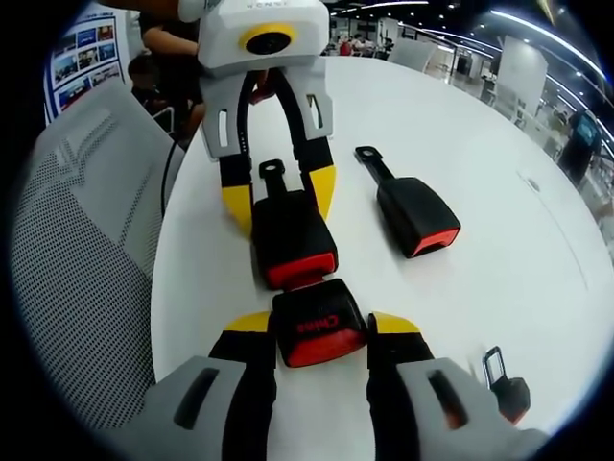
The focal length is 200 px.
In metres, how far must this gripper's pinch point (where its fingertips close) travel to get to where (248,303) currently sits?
0.050

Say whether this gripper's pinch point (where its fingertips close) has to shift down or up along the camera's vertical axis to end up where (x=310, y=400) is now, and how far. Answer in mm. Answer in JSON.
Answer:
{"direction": "down", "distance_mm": 41}

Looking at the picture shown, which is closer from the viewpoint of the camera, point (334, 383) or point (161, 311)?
point (334, 383)

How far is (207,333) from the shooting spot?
113 mm

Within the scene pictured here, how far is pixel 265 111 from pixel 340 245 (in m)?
0.322

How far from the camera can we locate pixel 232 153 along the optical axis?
4.85 inches

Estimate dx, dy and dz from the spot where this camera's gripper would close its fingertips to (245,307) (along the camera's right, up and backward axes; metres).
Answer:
(-0.051, 0.006, -0.001)

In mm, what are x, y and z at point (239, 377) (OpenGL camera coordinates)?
(-25, -51, -51)

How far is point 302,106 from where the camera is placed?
123 mm

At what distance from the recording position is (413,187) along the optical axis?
0.511 ft

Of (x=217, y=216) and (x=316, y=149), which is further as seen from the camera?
(x=217, y=216)

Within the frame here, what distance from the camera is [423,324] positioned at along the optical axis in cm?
11.3

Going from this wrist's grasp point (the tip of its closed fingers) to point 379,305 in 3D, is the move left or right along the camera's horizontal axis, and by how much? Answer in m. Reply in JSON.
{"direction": "right", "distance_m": 0.040}

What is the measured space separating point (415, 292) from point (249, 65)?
0.616 feet

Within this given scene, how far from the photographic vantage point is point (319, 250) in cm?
12.2

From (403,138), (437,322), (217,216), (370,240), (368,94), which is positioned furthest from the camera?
(368,94)

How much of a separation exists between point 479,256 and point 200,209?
275 millimetres

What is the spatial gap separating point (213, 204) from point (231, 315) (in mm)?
117

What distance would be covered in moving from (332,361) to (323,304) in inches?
1.53

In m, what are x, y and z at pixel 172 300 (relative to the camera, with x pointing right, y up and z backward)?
(-0.114, -0.059, -0.127)

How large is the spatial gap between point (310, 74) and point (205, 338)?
19.6 cm

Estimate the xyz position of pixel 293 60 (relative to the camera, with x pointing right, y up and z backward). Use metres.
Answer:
(-0.013, 0.106, -0.096)

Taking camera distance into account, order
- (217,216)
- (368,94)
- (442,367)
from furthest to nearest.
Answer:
(368,94)
(217,216)
(442,367)

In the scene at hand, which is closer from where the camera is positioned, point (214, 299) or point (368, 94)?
point (214, 299)

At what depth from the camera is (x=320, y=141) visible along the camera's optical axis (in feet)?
0.460

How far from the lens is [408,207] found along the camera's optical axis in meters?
0.141

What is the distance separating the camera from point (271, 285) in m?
0.124
